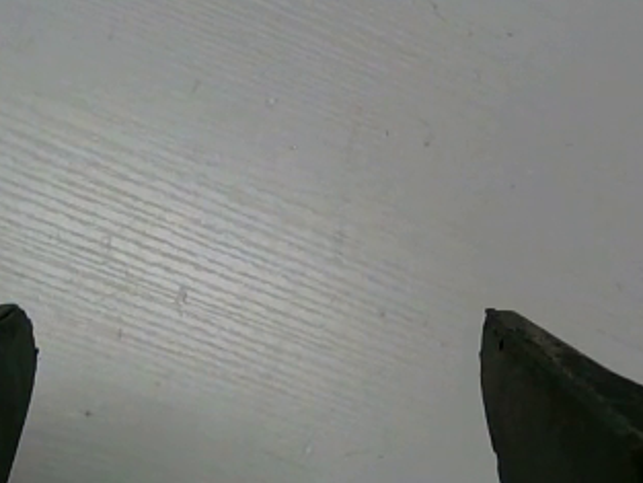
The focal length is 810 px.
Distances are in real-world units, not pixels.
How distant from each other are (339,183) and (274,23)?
0.068 metres

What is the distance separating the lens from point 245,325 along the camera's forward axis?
29.7cm

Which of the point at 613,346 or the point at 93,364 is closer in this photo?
the point at 93,364

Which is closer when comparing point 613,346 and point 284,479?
point 284,479

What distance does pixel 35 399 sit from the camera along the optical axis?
0.879ft

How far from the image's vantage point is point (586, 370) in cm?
11.2

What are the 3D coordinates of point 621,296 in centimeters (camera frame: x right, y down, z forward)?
(13.0, 2.4, 35.7)

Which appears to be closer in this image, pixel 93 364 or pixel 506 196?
pixel 93 364

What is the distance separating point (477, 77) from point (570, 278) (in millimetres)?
94

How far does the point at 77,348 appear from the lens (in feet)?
0.901

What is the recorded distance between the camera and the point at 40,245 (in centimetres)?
27.5

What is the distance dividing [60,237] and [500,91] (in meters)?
0.192

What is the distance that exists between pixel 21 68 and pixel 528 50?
21.3 centimetres

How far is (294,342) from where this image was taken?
303mm

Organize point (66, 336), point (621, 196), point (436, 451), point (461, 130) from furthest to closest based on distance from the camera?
point (621, 196) > point (461, 130) > point (436, 451) > point (66, 336)

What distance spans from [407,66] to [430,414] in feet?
0.461

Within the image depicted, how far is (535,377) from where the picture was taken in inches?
4.62

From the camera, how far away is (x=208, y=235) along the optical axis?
11.65 inches

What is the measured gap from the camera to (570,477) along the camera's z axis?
0.103 meters

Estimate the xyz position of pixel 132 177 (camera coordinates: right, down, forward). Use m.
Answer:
(-0.068, -0.023, 0.289)

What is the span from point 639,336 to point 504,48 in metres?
0.138

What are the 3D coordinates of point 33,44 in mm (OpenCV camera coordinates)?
(-103, -70, 283)

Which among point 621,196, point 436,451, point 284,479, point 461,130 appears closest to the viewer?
point 284,479
